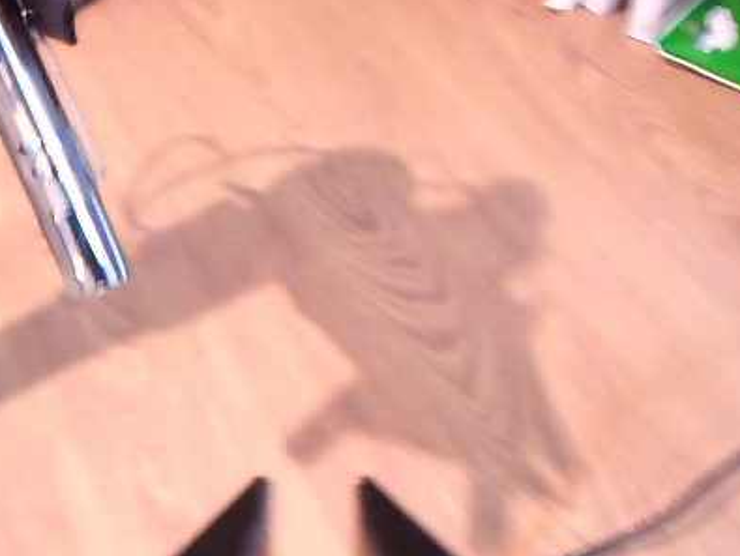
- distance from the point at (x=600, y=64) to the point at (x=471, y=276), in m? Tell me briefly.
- Looks like 0.17 m.
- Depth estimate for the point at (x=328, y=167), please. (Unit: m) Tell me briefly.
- The camera is 0.53 m from the point at (x=328, y=167).
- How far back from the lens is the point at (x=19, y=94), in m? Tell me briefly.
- 0.18 m or so.
